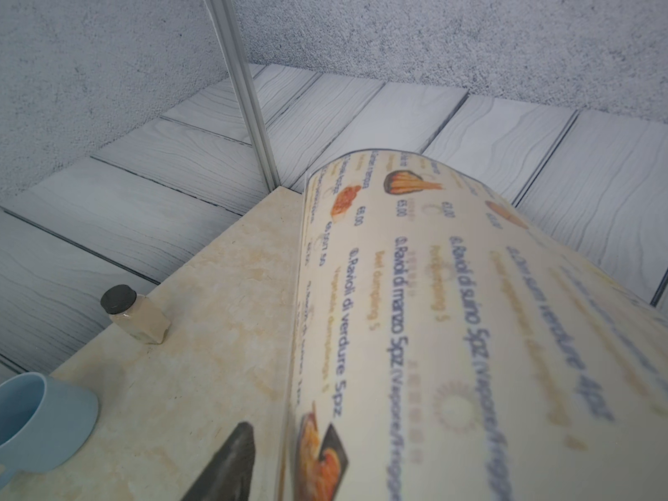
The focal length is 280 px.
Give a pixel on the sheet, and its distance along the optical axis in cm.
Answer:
(454, 303), 7.9 cm

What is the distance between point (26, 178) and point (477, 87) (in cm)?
62.2

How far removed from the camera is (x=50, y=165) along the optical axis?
15.90 inches

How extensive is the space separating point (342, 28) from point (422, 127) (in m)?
0.182

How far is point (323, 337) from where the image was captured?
0.097m

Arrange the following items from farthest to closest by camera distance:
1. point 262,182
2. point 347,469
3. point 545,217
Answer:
point 262,182
point 545,217
point 347,469

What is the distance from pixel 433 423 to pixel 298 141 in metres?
0.601

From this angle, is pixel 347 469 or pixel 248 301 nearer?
pixel 347 469

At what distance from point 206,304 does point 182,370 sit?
0.106m

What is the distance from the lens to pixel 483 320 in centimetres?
7.4

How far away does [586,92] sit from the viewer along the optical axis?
0.319m

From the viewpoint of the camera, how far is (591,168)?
1.127ft

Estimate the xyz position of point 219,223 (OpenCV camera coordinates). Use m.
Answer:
(-0.266, -0.055, 0.647)

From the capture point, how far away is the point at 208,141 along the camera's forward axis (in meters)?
0.574

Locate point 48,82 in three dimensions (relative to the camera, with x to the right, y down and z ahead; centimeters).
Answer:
(-38.1, -20.8, 38.0)

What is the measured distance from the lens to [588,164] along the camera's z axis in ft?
1.129

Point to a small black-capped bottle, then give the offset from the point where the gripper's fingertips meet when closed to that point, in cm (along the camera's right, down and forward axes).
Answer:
[135,314], offset (-28.4, 3.0, 30.0)

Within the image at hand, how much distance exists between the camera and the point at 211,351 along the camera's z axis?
0.424 metres

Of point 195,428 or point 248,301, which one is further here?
point 248,301

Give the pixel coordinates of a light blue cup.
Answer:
(26, 429)
